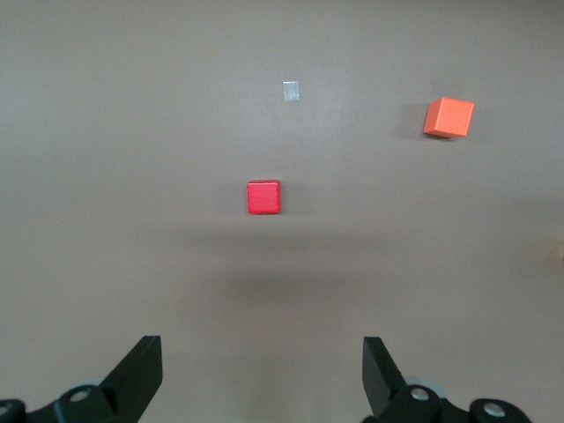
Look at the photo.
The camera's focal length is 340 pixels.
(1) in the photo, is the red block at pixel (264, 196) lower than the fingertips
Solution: No.
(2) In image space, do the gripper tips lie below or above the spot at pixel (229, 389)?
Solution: Above.
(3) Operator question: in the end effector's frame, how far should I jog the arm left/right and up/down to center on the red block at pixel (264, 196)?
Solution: 0.021 meters left; 0.058 meters up.
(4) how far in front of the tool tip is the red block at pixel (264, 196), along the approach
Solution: Roughly 0.370 meters.
